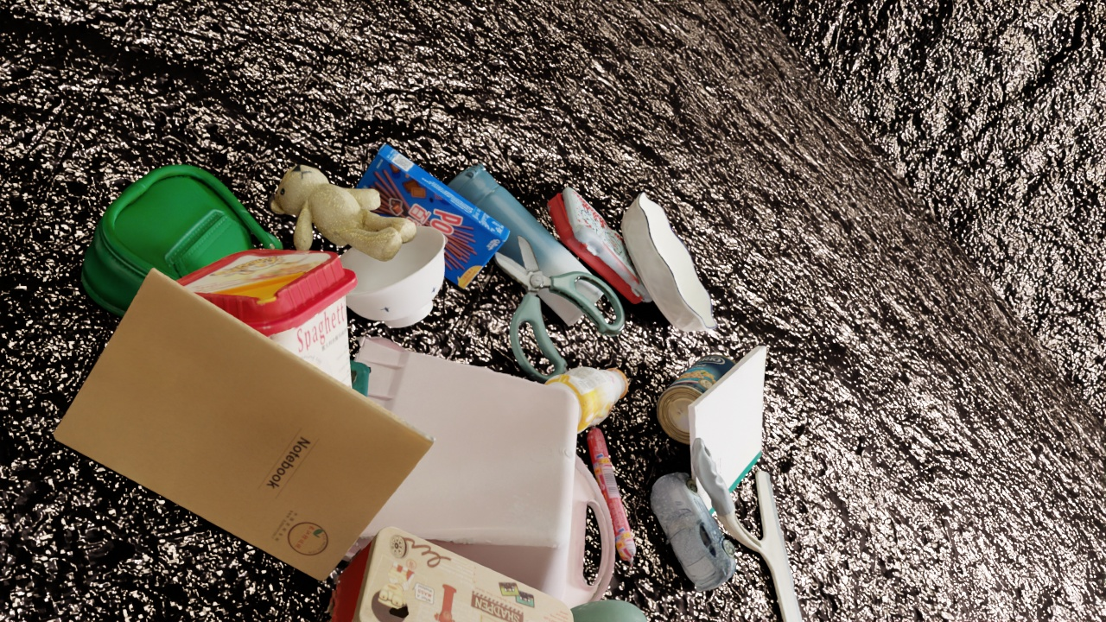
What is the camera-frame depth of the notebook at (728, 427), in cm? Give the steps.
Edges: (737, 362), (732, 491)
Physical span across the line of sight ~ 14.8 cm
Apparent span = sqrt((737 - 732)**2 + (491 - 362)**2) = 129 px
Focal length ~ 790 px
Depth = focal length * physical span / apparent span = 790 * 14.8 / 129 = 90.6 cm
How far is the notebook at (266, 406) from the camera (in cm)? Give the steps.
Edges: (102, 350), (377, 514)
Physical span across the line of sight ~ 21.4 cm
Apparent span = sqrt((377 - 102)**2 + (514 - 350)**2) = 320 px
Depth = focal length * physical span / apparent span = 790 * 21.4 / 320 = 52.8 cm
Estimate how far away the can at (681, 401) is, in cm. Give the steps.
Edges: (718, 354), (671, 438)
Physical span across the line of sight ~ 11.5 cm
Apparent span = sqrt((718 - 671)**2 + (438 - 354)**2) = 96 px
Depth = focal length * physical span / apparent span = 790 * 11.5 / 96 = 94.6 cm
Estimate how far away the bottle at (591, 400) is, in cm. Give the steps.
Edges: (545, 383), (629, 380)
Physical span across the line of sight ~ 8.8 cm
Apparent span = sqrt((629 - 545)**2 + (383 - 380)**2) = 84 px
Depth = focal length * physical span / apparent span = 790 * 8.8 / 84 = 82.8 cm
